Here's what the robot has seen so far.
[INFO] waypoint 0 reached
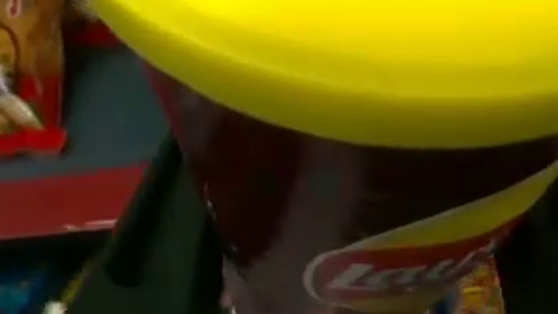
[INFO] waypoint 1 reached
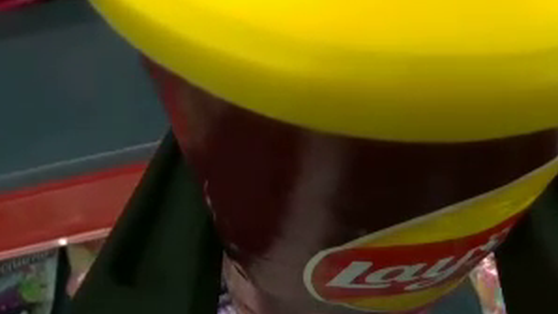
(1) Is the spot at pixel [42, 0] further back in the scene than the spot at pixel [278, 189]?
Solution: yep
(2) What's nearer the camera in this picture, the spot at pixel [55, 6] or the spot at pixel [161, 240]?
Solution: the spot at pixel [161, 240]
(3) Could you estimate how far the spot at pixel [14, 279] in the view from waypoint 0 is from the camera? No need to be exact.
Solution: 35 inches
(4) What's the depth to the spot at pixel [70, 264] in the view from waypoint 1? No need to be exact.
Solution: 31 inches
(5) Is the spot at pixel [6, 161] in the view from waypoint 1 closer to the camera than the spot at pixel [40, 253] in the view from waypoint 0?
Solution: yep
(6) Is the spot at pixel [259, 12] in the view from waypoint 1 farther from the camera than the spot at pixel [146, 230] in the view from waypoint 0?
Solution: nope
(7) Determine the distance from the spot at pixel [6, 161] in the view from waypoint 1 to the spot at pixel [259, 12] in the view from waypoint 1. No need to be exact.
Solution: 14 inches
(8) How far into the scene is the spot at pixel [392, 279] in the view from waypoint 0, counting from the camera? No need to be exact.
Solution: 3 inches
